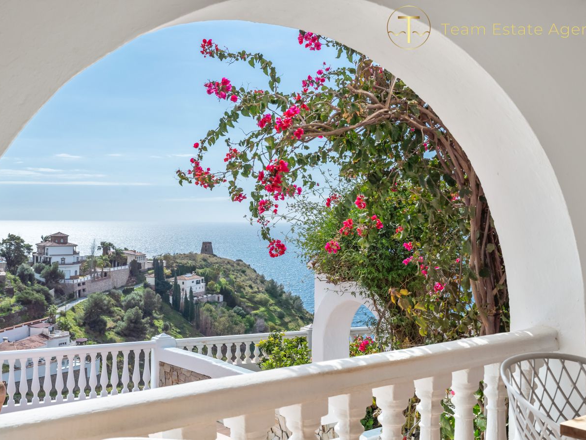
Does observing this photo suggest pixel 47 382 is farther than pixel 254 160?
Yes

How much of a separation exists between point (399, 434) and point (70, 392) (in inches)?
239

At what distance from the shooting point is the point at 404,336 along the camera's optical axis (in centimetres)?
486

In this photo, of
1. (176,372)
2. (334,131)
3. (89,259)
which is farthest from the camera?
(89,259)

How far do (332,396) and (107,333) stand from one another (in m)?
14.1

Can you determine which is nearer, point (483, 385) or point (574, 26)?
point (574, 26)

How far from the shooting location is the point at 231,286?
1586 cm

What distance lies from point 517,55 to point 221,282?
14.7 metres

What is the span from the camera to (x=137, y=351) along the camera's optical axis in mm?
6802

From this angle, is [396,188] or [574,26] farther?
[396,188]

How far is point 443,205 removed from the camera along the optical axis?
2.27 meters

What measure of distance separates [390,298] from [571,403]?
3475 mm

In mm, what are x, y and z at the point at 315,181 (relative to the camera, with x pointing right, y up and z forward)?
(134, 226, 2976)

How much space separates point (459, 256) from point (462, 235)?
0.16 m

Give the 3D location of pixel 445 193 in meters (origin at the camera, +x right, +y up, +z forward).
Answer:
(0.82, 0.14, 2.72)

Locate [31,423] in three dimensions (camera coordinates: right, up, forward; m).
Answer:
(-0.45, -0.35, 0.85)

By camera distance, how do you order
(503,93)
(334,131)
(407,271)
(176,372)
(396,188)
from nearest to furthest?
(503,93)
(334,131)
(396,188)
(407,271)
(176,372)

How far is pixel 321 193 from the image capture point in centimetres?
453

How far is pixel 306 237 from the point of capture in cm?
578

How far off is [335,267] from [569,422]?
4.66 metres

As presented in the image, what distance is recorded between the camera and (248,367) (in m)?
7.81

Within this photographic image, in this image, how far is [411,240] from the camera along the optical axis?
3619mm

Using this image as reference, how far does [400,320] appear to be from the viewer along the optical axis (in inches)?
191
